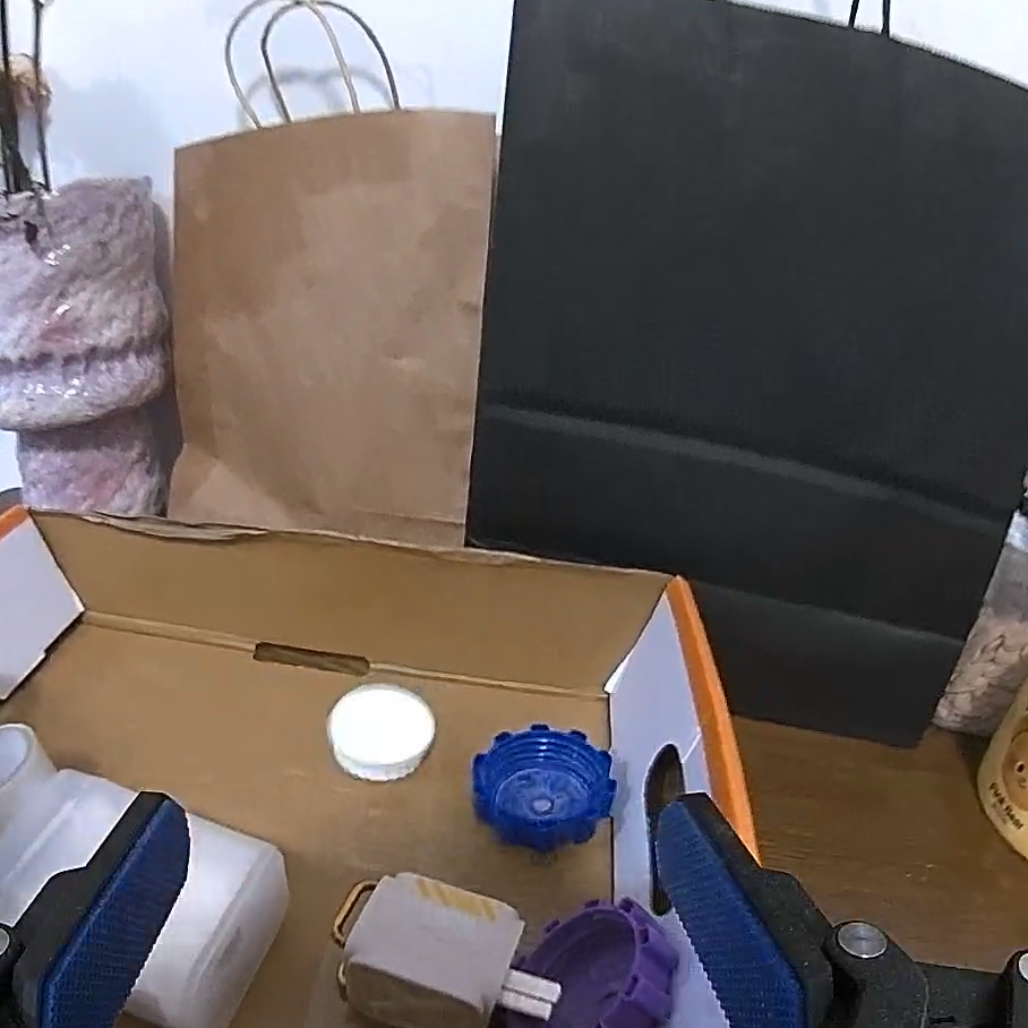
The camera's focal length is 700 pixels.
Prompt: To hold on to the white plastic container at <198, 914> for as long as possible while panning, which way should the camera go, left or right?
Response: Left.

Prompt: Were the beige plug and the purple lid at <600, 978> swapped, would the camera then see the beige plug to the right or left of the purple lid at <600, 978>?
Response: Right.

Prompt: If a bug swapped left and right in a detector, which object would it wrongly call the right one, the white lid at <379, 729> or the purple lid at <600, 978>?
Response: The white lid.

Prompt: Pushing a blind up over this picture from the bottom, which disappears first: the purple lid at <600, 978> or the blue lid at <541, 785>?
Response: The purple lid.

